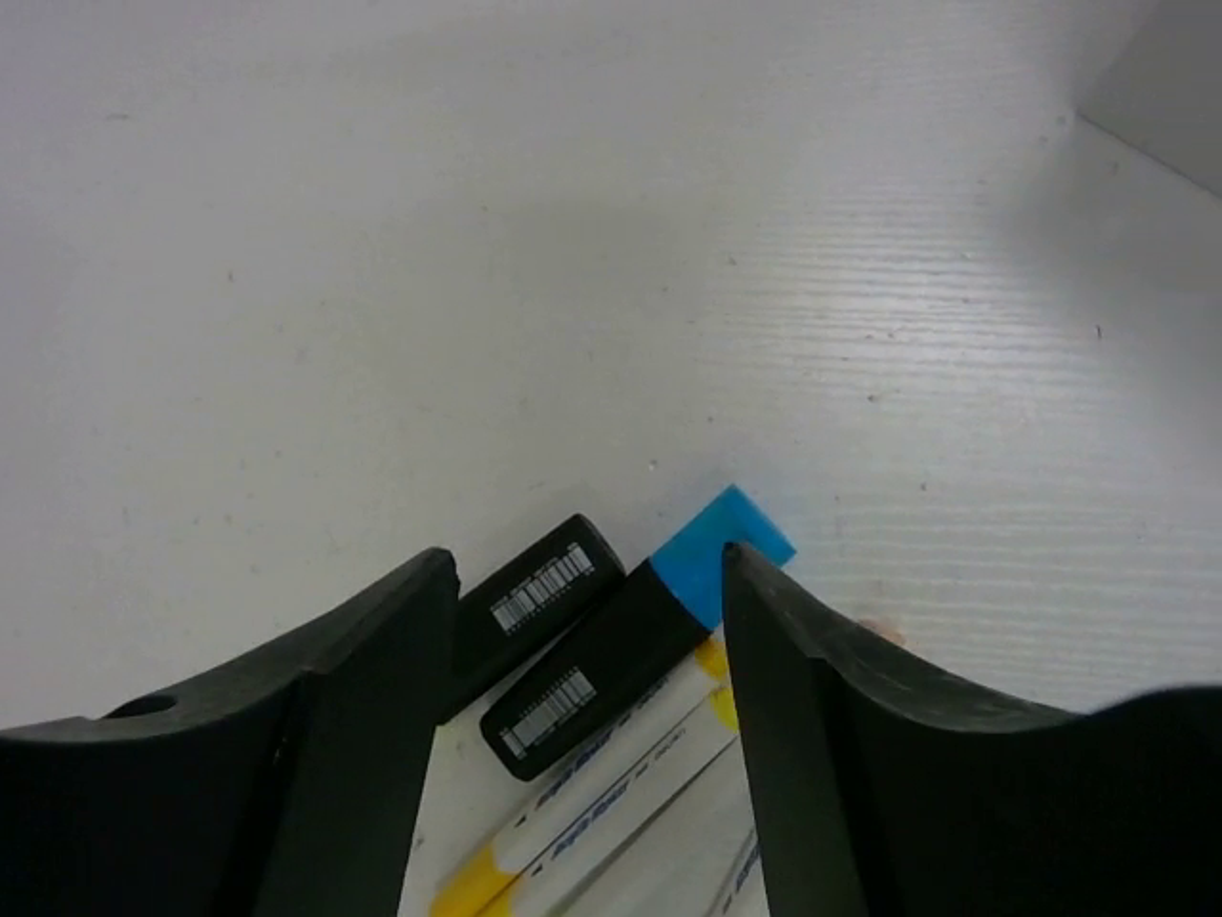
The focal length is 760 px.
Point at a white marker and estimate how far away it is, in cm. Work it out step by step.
Position in the image: (604, 759)
Endpoints: (562, 764), (595, 799)
Size in pixels = sqrt((595 - 562)^2 + (799 - 764)^2) = 48 px
True size ≈ 1.4 cm
Distance = focal length * true size / size in pixels = 760 * 1.4 / 48 = 22.2 cm
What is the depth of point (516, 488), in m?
0.231
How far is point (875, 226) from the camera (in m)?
0.210
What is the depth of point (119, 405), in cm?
26.7
